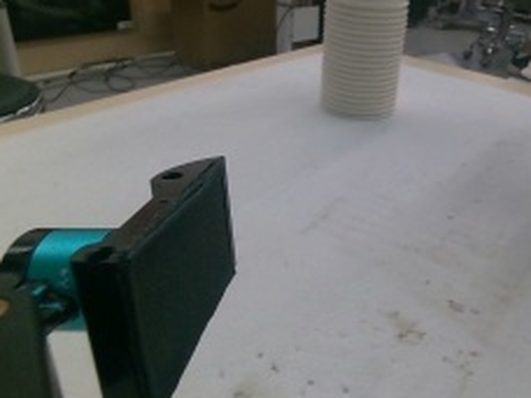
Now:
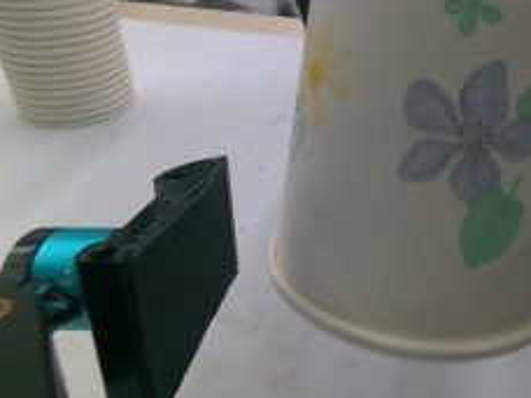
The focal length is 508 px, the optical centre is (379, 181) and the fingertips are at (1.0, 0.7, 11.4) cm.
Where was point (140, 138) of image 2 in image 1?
[397, 134]
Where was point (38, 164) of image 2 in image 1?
[337, 136]
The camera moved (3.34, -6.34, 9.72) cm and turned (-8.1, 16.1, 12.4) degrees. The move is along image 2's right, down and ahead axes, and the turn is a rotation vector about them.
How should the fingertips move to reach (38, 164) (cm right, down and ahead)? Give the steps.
Same point in image 1: (337, 136)
Lens distortion: small
With the camera's turn undone = (337, 136) rotated by (8.1, -16.1, -12.4) degrees = (166, 84)
Disparity in x = 166 - 38 = 128 px
Pixels from centre = 166 - 379 = -213 px
Depth = (focal length * move right - pixels from centre * move ahead) / disparity = (508 * 3.34 - (-213) * 9.72) / 128 = (1696.72 - (-2070.36)) / 128 = 3767.08 / 128 = 29.4 cm
Right of the camera: about -20.0 cm
Down from the camera: about -1.0 cm
Offset = (right, down, depth) - fingertips = (-20.0, -1.0, 29.4) - (1.0, 0.7, 11.4) = (-21.0, -1.7, 18.0) cm
If I closed now, would that point be between the fingertips? no
